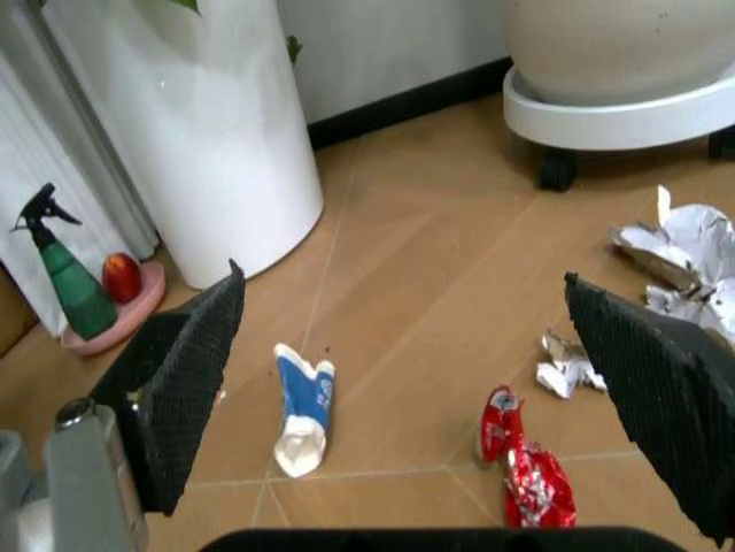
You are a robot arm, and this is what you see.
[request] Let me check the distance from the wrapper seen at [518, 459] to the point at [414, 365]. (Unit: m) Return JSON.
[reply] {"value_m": 0.169}
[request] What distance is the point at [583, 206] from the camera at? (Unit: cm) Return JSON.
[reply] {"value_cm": 55.8}
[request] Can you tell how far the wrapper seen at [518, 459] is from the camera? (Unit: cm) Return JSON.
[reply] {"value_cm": 31.0}
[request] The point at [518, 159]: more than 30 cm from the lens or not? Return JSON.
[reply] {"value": true}
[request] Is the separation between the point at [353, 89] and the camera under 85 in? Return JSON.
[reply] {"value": true}
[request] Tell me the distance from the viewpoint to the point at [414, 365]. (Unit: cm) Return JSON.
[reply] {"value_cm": 46.2}
